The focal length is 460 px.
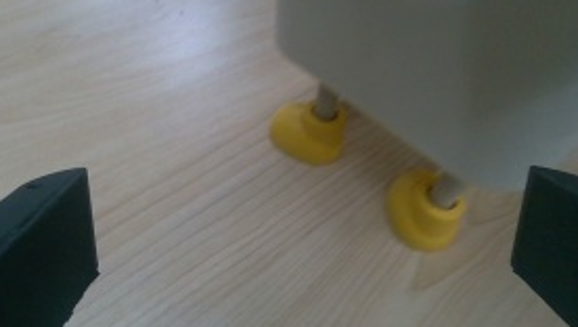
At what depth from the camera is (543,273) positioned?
0.297 feet

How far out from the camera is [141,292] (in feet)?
0.705

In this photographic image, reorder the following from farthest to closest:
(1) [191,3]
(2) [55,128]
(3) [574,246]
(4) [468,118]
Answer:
(1) [191,3] → (2) [55,128] → (4) [468,118] → (3) [574,246]

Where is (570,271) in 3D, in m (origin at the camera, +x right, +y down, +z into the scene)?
(0.049, 0.019, 0.084)

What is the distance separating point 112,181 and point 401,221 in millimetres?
161

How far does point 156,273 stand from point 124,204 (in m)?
0.046

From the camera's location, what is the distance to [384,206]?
26.5 centimetres

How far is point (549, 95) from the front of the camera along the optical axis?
0.152 m

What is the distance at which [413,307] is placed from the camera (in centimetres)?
22.9

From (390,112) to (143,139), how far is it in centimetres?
15.4

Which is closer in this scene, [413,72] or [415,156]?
[413,72]

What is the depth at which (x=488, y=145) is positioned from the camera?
17.2 centimetres

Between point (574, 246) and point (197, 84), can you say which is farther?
point (197, 84)

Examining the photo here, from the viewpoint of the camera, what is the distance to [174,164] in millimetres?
266

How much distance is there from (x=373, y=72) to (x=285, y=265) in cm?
10.6

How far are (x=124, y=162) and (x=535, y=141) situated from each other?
20.7 centimetres

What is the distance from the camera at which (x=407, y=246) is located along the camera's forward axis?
0.249 meters

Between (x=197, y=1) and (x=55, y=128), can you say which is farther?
(x=197, y=1)

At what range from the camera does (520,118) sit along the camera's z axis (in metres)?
0.161

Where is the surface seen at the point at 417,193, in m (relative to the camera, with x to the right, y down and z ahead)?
(0.065, 0.015, 0.237)

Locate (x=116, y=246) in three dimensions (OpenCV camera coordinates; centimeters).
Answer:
(-8.9, 4.3, 22.8)

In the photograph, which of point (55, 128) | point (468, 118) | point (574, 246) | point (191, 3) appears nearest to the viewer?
point (574, 246)

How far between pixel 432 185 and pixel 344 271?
6.2 centimetres
